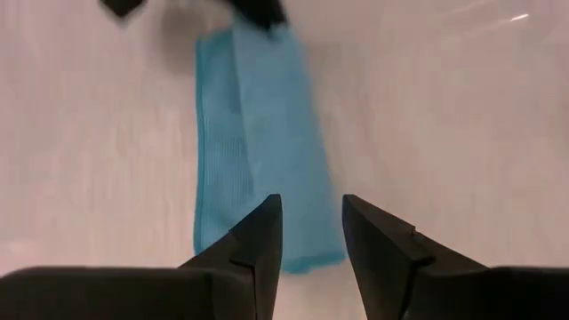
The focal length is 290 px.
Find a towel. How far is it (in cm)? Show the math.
Pixel: (258, 151)
Endpoints: (199, 143), (323, 145)
Apparent size = √((323 − 199)² + (145 − 143)²) = 124 px
Actual size ≈ 9.6 cm
Depth = focal length × actual size / apparent size = 290 × 9.6 / 124 = 22.5 cm
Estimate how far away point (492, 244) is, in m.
0.187
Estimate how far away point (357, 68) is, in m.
0.227
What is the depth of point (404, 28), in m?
0.232
